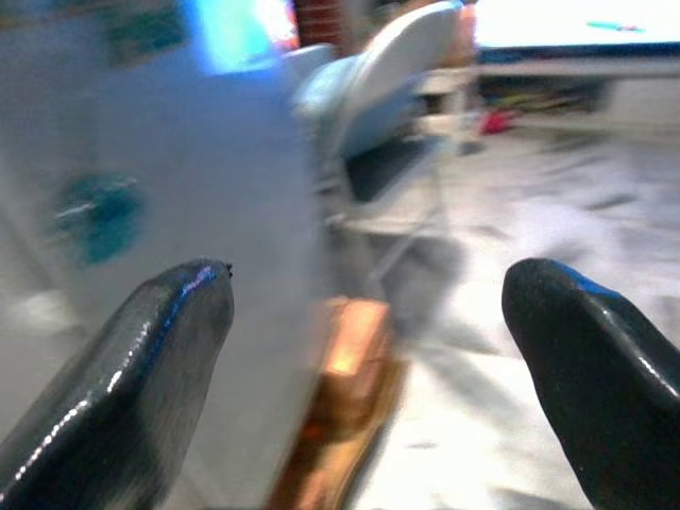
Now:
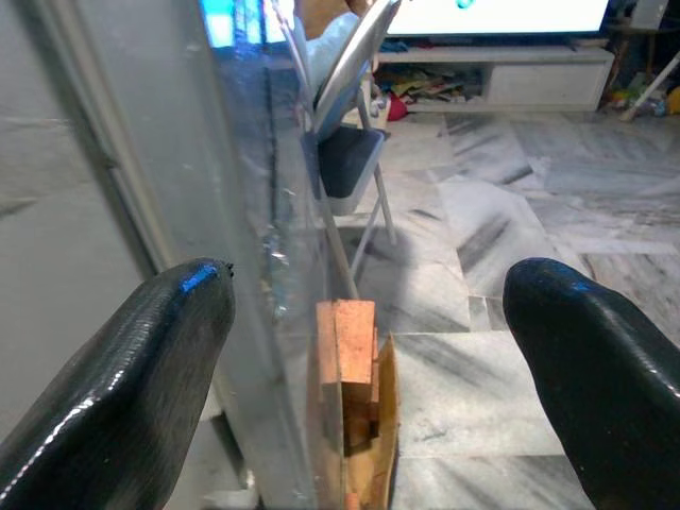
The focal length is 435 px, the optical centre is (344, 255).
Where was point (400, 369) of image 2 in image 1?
[410, 376]
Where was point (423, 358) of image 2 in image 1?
[438, 370]
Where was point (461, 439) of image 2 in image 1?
[449, 454]
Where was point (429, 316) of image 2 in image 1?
[460, 331]
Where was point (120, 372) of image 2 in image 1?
on the gripper
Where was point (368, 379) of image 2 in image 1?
[353, 373]
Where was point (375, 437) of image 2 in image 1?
[361, 432]
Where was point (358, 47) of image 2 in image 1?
[373, 65]
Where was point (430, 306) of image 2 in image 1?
[464, 322]
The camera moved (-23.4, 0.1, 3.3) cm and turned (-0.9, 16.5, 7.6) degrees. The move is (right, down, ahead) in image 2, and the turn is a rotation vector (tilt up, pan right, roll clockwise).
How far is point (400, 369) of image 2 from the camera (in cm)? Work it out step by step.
Same point in image 1: (410, 376)
Lens distortion: small
Without the rotation = (410, 376) rotated by (0.9, -16.5, -7.6) degrees = (299, 366)
Disparity in x = 299 - 400 = -101 px
Pixels from centre = 299 - 344 = -45 px
Depth = (focal length * move right - pixels from centre * move ahead) / disparity = (435 * (-23.4) - (-45) * 3.3) / (-101) = (-10179 - (-148.5)) / (-101) = -10030.5 / (-101) = 99.3 cm
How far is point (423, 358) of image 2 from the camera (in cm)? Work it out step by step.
Same point in image 1: (438, 370)
Lens distortion: small
Without the rotation = (438, 370) rotated by (0.9, -16.5, -7.6) degrees = (325, 355)
Disparity in x = 325 - 423 = -98 px
Pixels from centre = 325 - 344 = -19 px
Depth = (focal length * move right - pixels from centre * move ahead) / disparity = (435 * (-23.4) - (-19) * 3.3) / (-98) = (-10179 - (-62.7)) / (-98) = -10116.3 / (-98) = 103.2 cm
